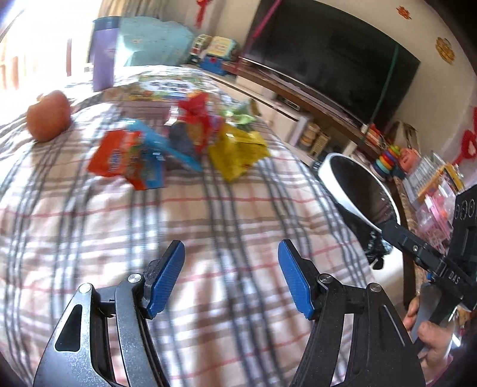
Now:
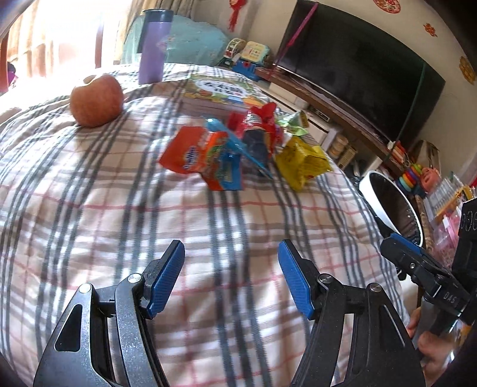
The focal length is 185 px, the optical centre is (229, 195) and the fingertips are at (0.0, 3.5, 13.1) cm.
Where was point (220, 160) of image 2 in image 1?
[145, 160]
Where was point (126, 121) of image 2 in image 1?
[72, 132]
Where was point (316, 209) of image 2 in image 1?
[254, 200]
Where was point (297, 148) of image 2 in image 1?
[227, 136]
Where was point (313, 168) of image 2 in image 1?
[247, 156]
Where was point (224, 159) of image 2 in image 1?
[149, 158]
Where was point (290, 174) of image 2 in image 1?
[224, 165]
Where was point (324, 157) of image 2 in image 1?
[262, 143]
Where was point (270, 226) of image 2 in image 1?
[192, 223]
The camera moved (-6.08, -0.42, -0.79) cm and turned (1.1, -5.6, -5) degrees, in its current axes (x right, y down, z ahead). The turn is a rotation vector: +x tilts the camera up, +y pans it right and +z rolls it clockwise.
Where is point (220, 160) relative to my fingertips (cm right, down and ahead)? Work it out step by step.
Match in image 1: (145, 160)
Lens distortion: too large to triangulate
Estimated depth ≈ 19.5 cm
Right of the camera = (x - centre x) × depth / focal length = (220 - 229) × 19.5 / 185 = -0.9 cm
Down from the camera = (y - centre y) × depth / focal length = (160 - 195) × 19.5 / 185 = -3.7 cm
Offset = (right, down, depth) - fingertips = (-0.9, -3.7, 19.5) - (0.0, 3.5, 13.1) = (-0.9, -7.2, 6.4) cm
Between the fingers? no
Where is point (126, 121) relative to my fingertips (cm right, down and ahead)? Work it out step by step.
Match in image 1: (72, 132)
Lens distortion: too large to triangulate
Estimated depth ≈ 22.8 cm
Right of the camera ≈ -15.4 cm
Down from the camera ≈ -11.2 cm
Offset = (right, down, depth) - fingertips = (-15.4, -11.2, 22.8) - (0.0, 3.5, 13.1) = (-15.4, -14.7, 9.7) cm
Between the fingers? no
